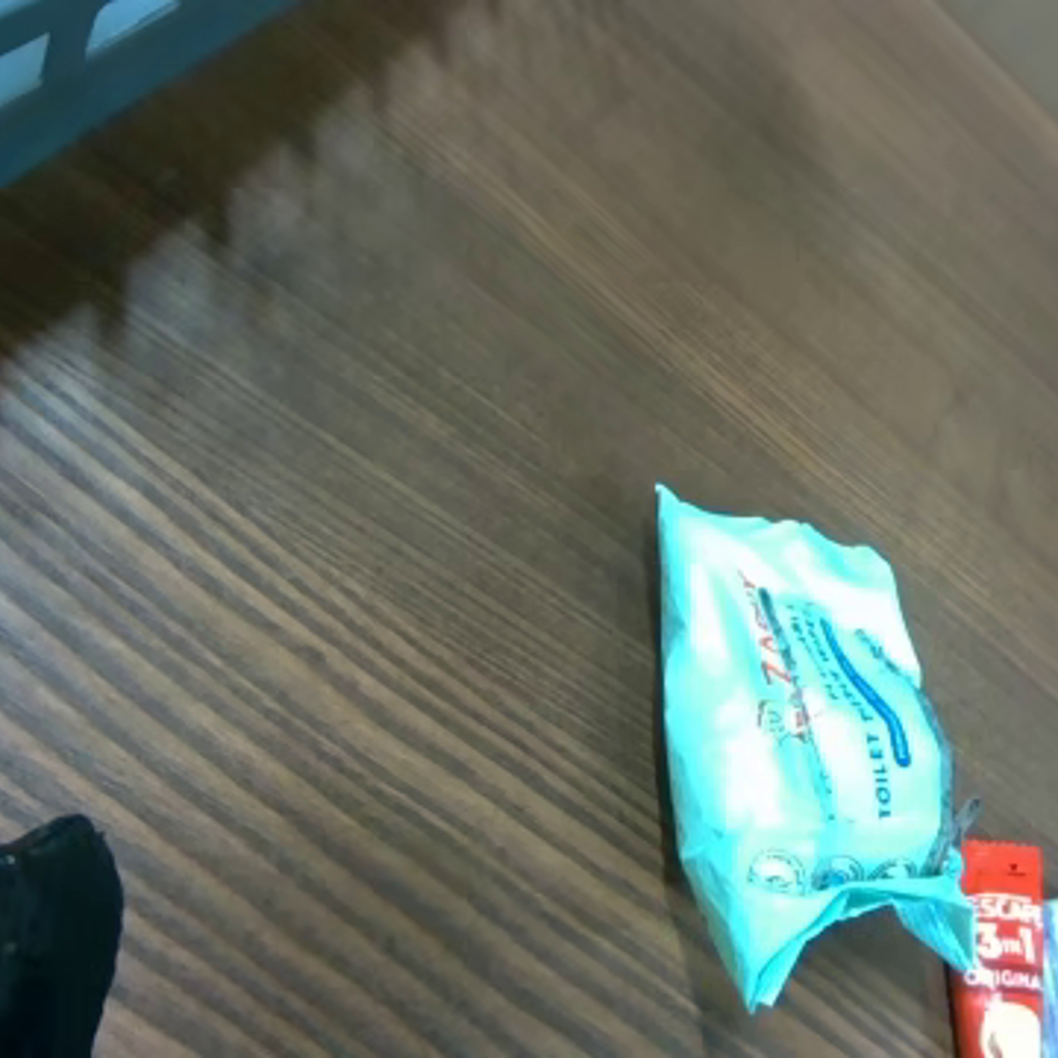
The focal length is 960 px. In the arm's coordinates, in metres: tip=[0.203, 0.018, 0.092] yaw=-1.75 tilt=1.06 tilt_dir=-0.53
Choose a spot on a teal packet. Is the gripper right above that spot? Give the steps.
Teal packet: pixel (821, 827)
Where the gripper would land: (343, 951)
Error right in the picture ≈ 0.086 m
Error up in the picture ≈ 0.027 m
Picture right, in the arm's axes = (cos(yaw), sin(yaw)) = (cos(-1.75), sin(-1.75)) = (-0.178, -0.984)
Picture up, in the arm's axes = (-sin(yaw), cos(yaw)) = (0.984, -0.178)
Move = error right * picture right + error up * picture up = 0.086 * (-0.178, -0.984) + 0.027 * (0.984, -0.178) = (0.011, -0.089) m
Goal = tip + move = (0.203, 0.018) + (0.011, -0.089) = (0.214, -0.071) m
Distance to move = sqrt(0.011^2 + (-0.089)^2) = 0.090 m
Lined up (within 0.02 m)? 0.090 >= 0.02, so no
